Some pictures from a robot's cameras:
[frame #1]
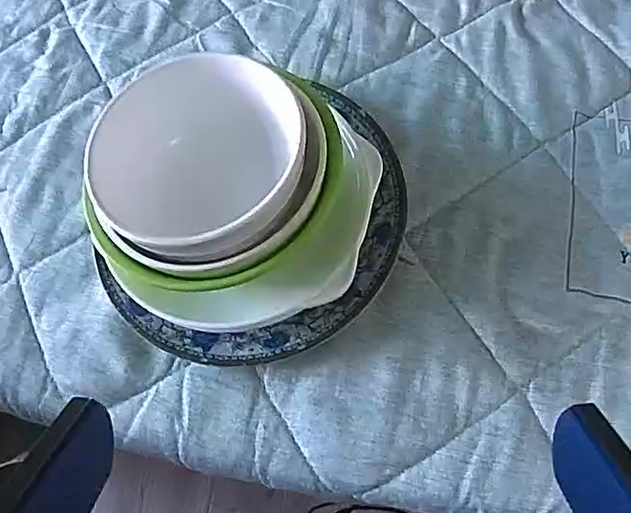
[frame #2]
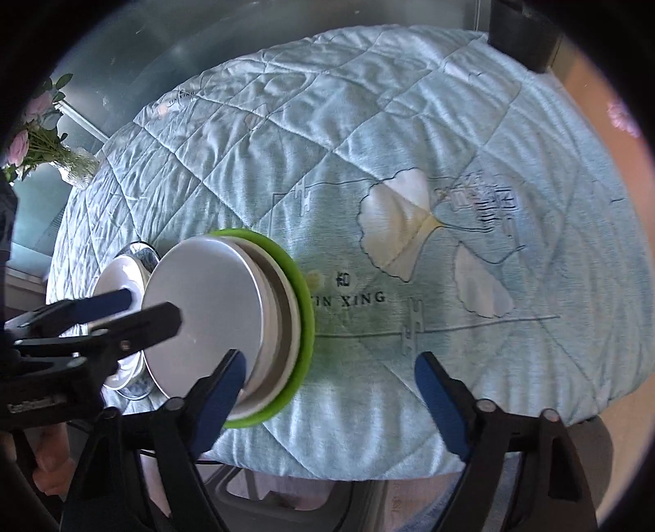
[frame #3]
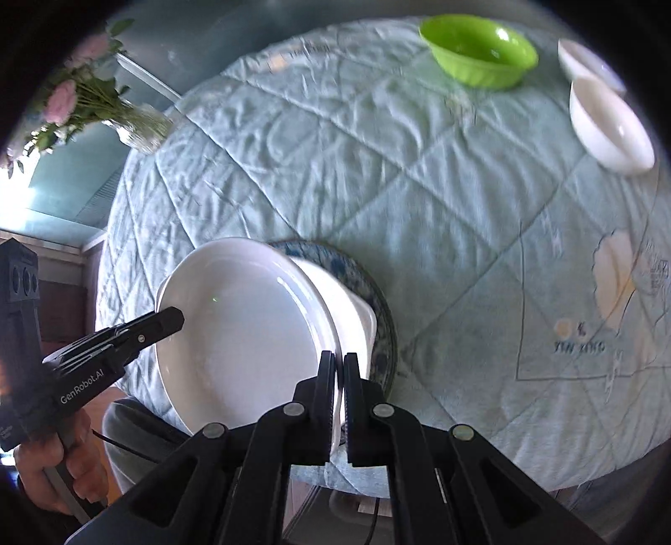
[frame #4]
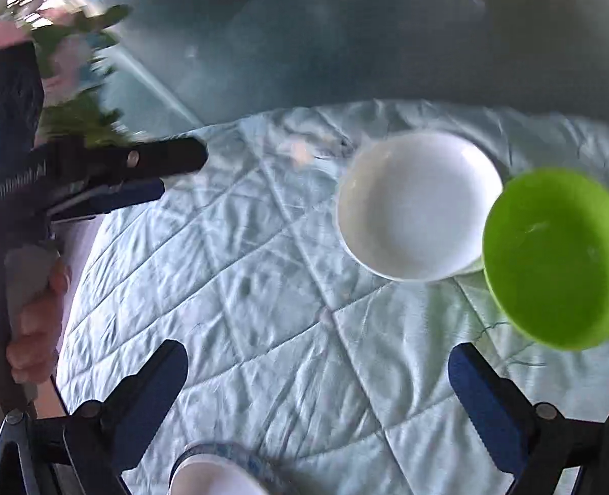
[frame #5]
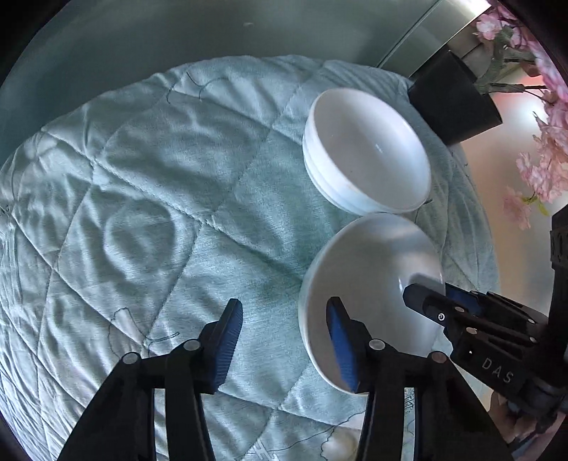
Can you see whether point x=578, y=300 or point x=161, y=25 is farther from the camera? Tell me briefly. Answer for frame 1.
Point x=161, y=25, I'd say.

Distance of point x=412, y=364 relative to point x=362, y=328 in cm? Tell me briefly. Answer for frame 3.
It comes to 5.1 centimetres.

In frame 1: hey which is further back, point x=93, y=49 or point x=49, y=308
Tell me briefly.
Point x=93, y=49 is the farther one.

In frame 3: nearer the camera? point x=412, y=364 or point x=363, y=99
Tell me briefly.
Point x=412, y=364 sits closer.

